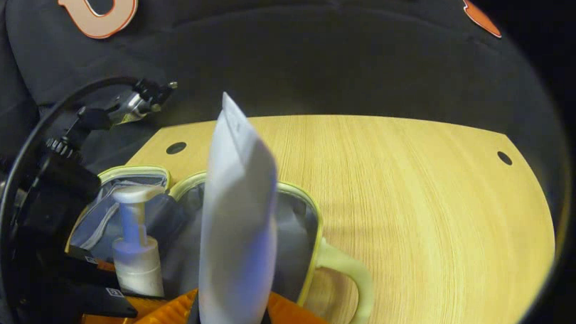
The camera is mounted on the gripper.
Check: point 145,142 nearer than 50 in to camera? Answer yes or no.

Yes

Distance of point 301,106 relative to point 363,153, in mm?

228 mm

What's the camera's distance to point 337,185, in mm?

365 mm

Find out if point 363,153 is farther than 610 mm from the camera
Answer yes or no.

No

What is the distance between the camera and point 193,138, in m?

0.563 m

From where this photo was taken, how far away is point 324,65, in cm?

48.3 cm

